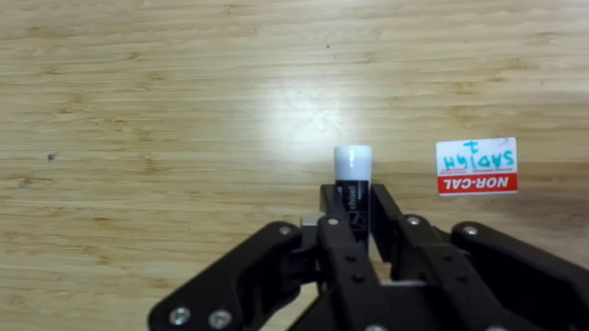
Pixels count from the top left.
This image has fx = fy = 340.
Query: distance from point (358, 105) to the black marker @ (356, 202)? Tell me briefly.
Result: They're about 0.099 metres apart.
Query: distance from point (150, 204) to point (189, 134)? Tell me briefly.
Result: They're about 0.065 metres apart.
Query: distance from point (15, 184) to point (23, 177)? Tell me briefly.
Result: They're about 0.010 metres apart.
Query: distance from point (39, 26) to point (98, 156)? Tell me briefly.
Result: They're about 0.115 metres apart.
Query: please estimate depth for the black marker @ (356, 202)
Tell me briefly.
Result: 0.162 metres or so.
